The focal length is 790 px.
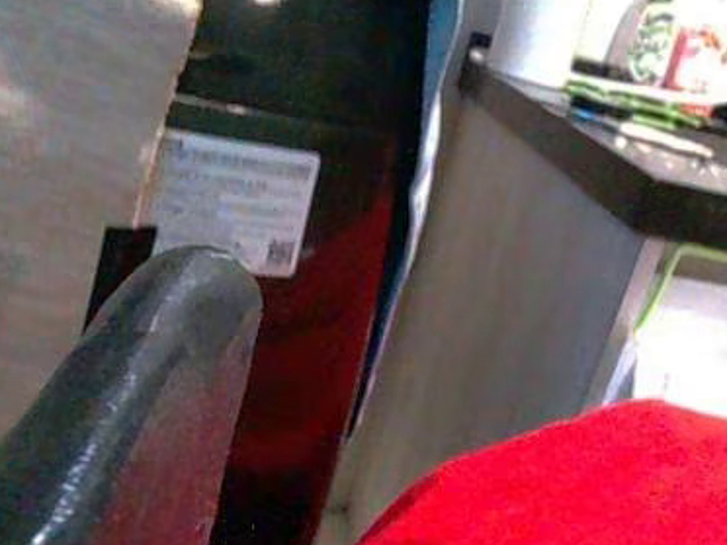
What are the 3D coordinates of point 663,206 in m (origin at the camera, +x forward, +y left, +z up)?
(0.578, -0.227, 0.050)

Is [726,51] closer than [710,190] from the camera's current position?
No

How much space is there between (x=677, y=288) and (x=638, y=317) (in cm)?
3.9

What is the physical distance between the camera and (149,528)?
0.069m

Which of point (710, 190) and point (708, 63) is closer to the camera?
point (710, 190)

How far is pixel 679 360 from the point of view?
1.921 feet

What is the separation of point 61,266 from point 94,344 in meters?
0.220

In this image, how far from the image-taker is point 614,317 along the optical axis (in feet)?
2.011

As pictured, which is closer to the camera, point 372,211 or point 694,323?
point 372,211

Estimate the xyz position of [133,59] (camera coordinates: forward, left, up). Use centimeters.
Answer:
(25.8, 7.3, 6.8)

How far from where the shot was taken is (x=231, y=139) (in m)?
0.285

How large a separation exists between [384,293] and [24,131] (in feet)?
0.504

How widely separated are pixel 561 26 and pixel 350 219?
0.717 meters

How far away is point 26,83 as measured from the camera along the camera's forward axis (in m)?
0.255

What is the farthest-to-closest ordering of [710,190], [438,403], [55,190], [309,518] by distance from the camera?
1. [438,403]
2. [710,190]
3. [309,518]
4. [55,190]

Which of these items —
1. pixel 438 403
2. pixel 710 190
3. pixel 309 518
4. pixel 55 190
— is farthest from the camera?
pixel 438 403

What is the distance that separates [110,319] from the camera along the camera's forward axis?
3.16 inches

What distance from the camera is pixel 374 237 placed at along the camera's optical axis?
0.323m

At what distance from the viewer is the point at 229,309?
0.308 ft

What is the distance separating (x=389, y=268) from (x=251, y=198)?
7.0cm

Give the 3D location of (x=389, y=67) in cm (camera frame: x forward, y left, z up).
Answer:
(29.5, -1.0, 7.7)

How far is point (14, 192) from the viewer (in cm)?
26.7
